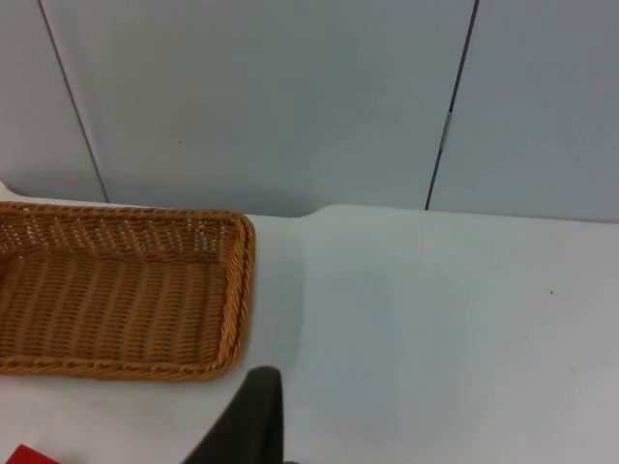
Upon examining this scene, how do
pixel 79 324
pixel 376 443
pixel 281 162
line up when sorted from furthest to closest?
1. pixel 281 162
2. pixel 79 324
3. pixel 376 443

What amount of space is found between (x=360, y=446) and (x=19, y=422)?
12.05 inches

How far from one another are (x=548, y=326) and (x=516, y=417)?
11.4 cm

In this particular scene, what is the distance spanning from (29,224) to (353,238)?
0.35 metres

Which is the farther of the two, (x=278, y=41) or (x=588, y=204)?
(x=588, y=204)

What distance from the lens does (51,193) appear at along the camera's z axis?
766 mm

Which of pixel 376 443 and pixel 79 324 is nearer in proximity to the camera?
pixel 376 443

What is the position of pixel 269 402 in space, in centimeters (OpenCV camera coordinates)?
(-0.6, 2.5, 9.7)

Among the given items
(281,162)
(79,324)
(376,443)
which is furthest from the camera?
(281,162)

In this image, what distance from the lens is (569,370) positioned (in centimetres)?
57.4

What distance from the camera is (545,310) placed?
2.036ft

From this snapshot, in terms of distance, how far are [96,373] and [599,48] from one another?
0.53 m

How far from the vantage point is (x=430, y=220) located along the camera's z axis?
2.319 ft

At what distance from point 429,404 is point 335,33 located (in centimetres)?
35.7

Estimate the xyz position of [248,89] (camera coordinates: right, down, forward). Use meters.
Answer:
(-0.062, -0.165, 0.611)

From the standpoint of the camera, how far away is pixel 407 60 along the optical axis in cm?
56.4

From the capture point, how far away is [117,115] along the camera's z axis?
25.79 inches

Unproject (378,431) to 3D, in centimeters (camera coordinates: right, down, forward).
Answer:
(6.3, 16.4, 53.2)

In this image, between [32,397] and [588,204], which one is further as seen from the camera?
[588,204]

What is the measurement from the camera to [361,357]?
582 millimetres

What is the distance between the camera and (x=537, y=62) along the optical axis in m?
0.55

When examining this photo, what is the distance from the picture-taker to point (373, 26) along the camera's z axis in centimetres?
54.2

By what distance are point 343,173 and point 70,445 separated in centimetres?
39.7
